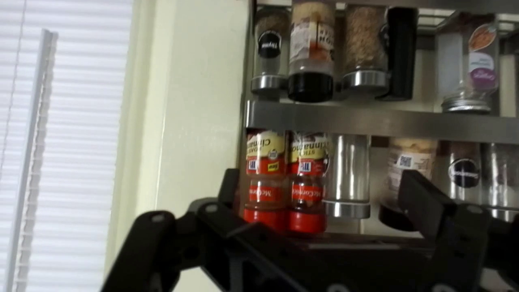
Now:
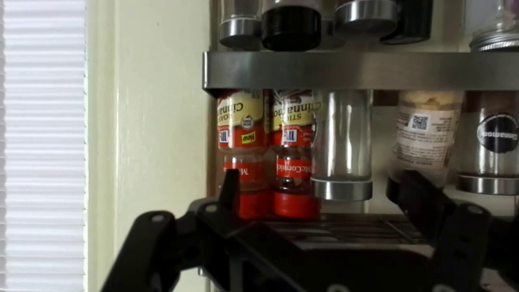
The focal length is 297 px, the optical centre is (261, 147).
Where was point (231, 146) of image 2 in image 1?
[258, 172]
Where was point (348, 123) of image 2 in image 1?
[351, 158]
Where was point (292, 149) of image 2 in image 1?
[306, 177]
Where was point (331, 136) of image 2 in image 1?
[339, 167]
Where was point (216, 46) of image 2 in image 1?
[246, 93]
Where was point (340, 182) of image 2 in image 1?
[346, 203]
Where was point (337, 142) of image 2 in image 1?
[343, 172]
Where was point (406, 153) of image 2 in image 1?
[395, 184]
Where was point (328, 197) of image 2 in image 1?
[336, 214]
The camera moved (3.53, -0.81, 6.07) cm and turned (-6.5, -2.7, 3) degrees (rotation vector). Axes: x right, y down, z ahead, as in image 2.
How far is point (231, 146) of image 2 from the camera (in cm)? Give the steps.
In image 1: (258, 172)
Lens distortion: small
Corrected for the turn = (258, 172) rotated by (6.5, 2.7, -3) degrees = (272, 138)
Parallax in x = 272 − 231 = 41 px
Pixels from centre = 272 − 261 = 11 px
Depth = (focal length × move right − pixels from centre × move ahead) / parallax = (297 × 3.53 − 11 × 6.07) / 41 = (1048.41 − 66.77) / 41 = 981.64 / 41 = 23.9 cm
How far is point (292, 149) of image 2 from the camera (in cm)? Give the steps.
In image 1: (306, 177)
Lens distortion: small
Corrected for the turn = (306, 177) rotated by (6.5, 2.7, -3) degrees = (321, 141)
Parallax in x = 321 − 292 = 29 px
Pixels from centre = 321 − 261 = 60 px
Depth = (focal length × move right − pixels from centre × move ahead) / parallax = (297 × 3.53 − 60 × 6.07) / 29 = (1048.41 − 364.2) / 29 = 684.21 / 29 = 23.6 cm
